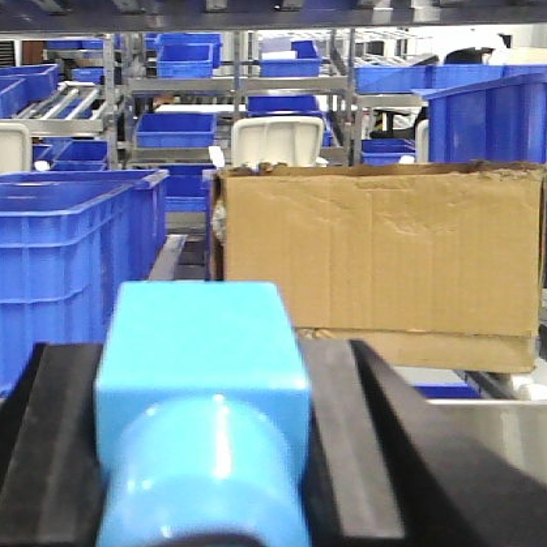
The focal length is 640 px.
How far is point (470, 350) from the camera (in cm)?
59.2
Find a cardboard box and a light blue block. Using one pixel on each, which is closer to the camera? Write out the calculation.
Cardboard box: pixel (379, 255), depth ≈ 59.6 cm
Light blue block: pixel (204, 443), depth ≈ 8.1 cm
Comparison: 8.1 < 59.6
Closer: light blue block
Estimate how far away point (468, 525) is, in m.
0.066
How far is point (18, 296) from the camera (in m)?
0.532
